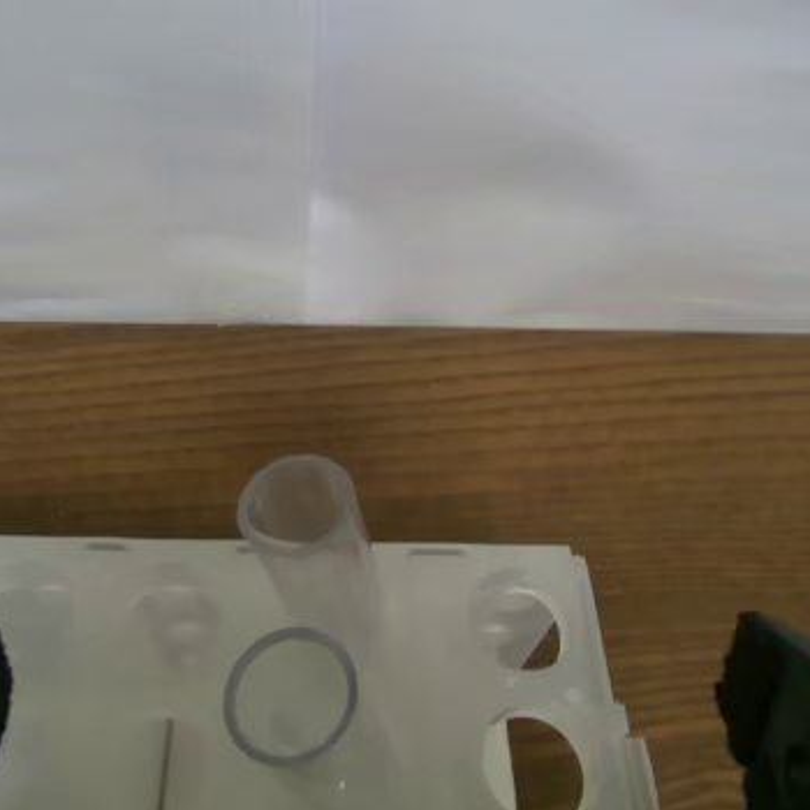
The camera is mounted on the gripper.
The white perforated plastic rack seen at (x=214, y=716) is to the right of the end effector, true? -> no
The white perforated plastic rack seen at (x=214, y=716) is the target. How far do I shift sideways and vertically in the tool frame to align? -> left: 26 mm, then down: 30 mm
